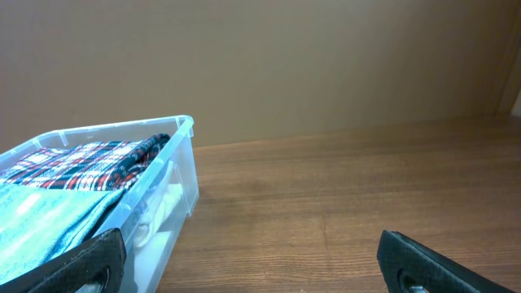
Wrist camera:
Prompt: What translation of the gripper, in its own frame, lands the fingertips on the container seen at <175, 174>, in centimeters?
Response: 11.2 left, then 11.0 down, then 23.1 forward

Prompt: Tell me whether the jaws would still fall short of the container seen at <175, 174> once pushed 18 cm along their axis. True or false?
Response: true

